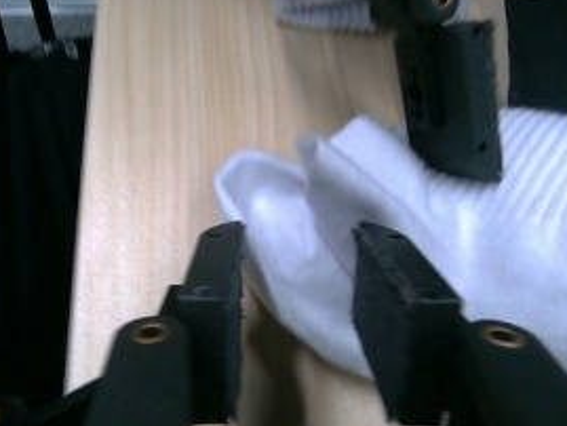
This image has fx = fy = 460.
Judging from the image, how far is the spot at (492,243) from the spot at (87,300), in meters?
Around 0.098 meters.
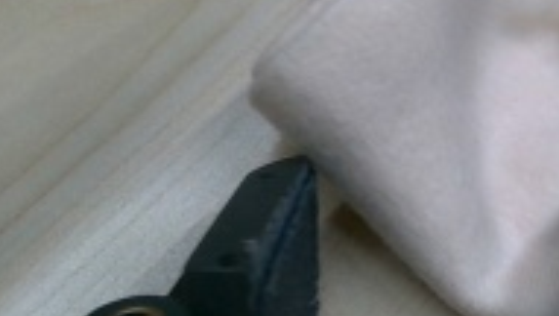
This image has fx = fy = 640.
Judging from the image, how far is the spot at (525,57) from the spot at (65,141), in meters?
Around 0.082 meters.
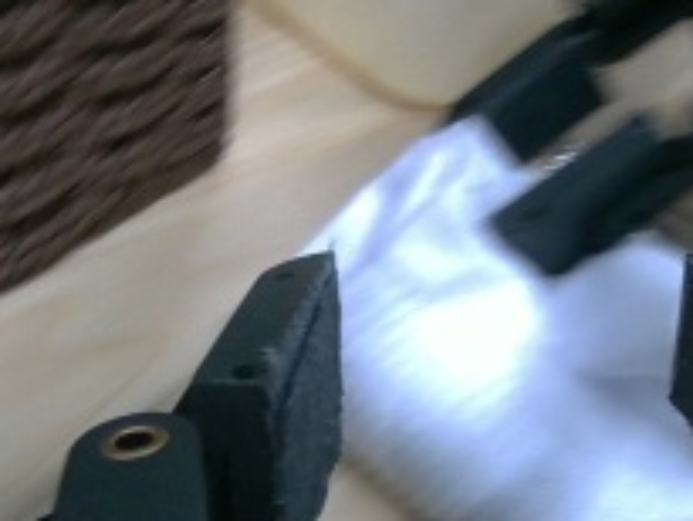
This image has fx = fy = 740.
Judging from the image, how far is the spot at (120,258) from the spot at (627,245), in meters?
Around 0.113 meters.
